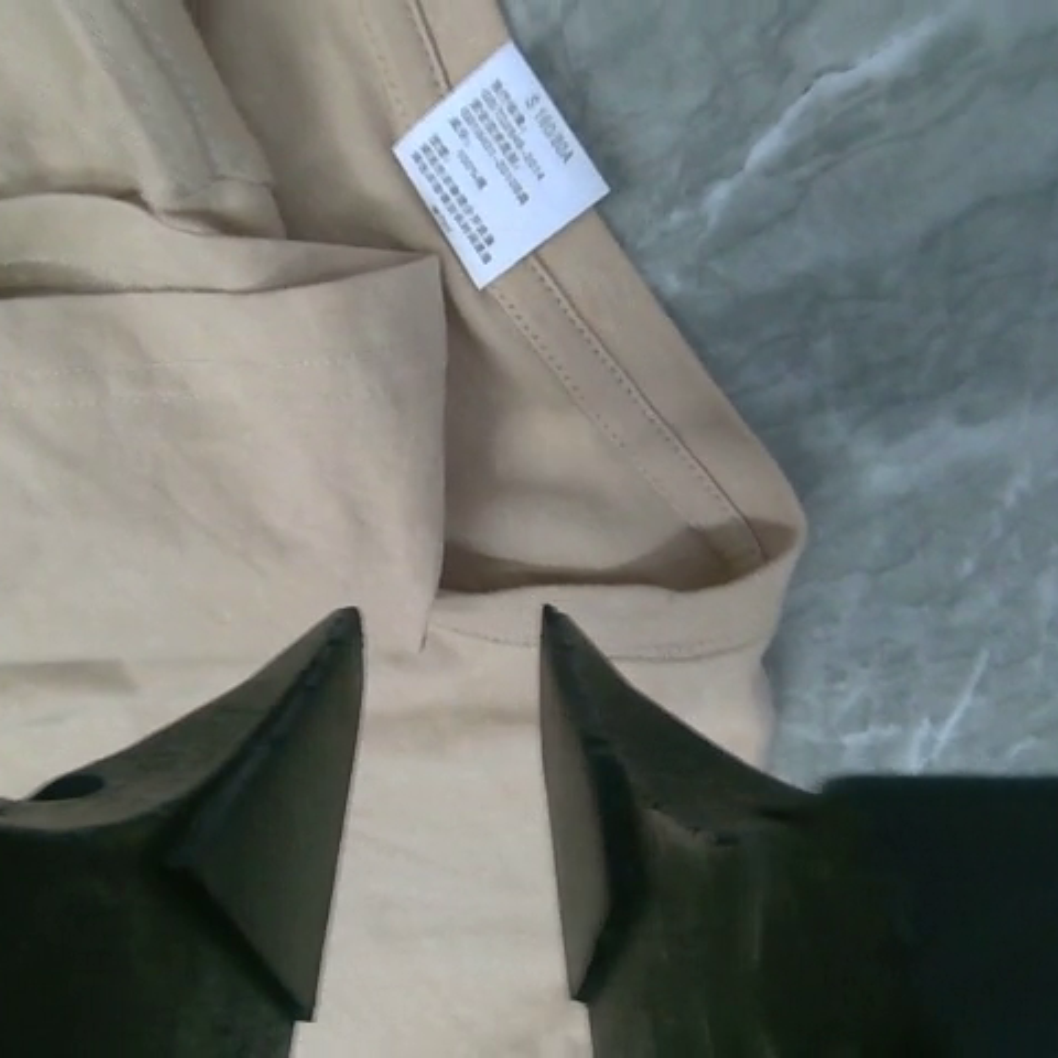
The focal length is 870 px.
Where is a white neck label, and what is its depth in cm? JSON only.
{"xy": [497, 164], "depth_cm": 15.9}
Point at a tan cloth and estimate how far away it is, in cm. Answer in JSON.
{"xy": [139, 384], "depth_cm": 18.3}
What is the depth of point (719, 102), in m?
0.15
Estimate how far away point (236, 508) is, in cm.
18.6
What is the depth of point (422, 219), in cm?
17.2
